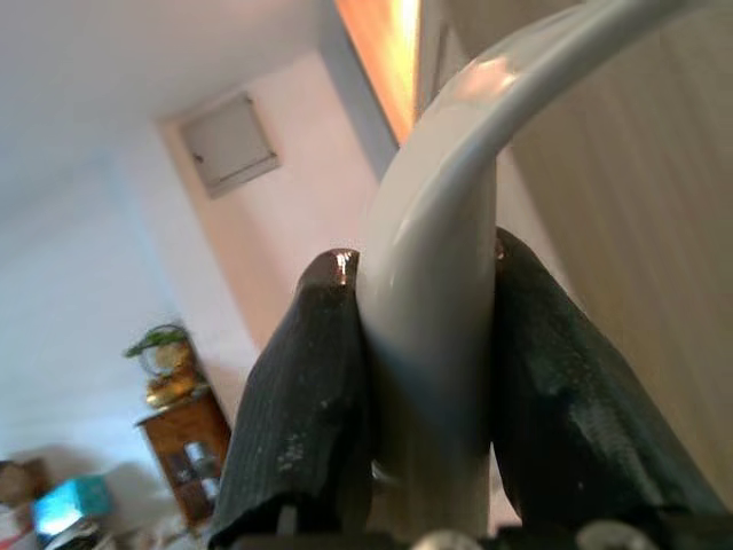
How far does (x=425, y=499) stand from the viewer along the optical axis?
0.073 meters

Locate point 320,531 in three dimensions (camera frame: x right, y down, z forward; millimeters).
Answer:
(-9, 50, 88)

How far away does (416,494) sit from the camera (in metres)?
0.073

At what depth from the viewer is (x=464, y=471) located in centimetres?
7.2

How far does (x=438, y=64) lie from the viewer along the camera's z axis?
79.3 centimetres

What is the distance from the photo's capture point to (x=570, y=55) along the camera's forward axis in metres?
0.098

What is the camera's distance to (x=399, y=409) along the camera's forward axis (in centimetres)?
6.9

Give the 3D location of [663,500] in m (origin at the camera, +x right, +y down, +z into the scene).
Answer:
(0.052, 0.041, 0.082)

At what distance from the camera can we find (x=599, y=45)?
0.098 meters

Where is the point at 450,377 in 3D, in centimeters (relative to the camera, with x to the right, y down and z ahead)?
(1.2, 1.6, 6.7)

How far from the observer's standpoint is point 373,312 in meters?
0.066

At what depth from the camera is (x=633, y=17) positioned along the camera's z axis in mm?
97
